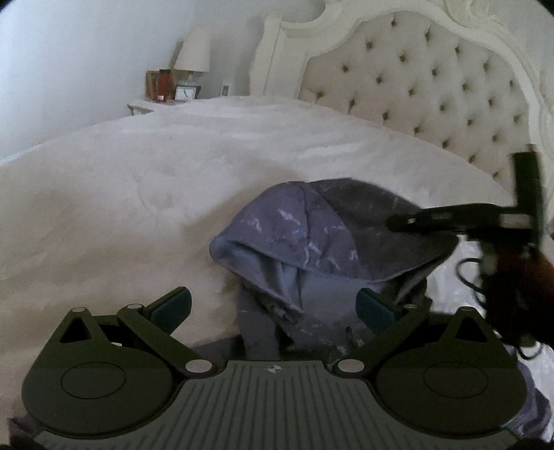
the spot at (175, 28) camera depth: 0.965 metres
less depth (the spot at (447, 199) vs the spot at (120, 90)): the spot at (447, 199)
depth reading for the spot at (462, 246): 0.397 metres
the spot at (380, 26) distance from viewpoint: 0.756 metres
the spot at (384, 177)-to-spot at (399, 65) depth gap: 0.264 metres
